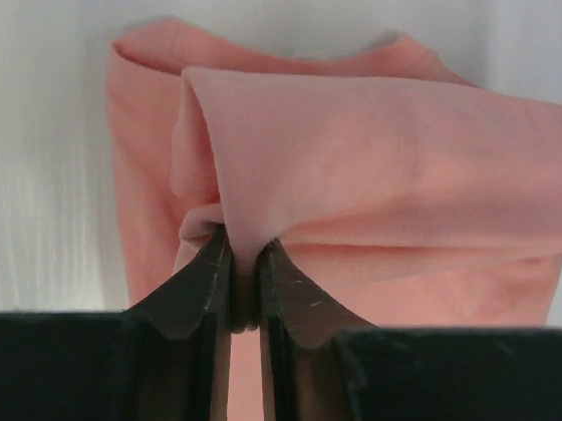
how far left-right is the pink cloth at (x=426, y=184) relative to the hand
0.066 m right.
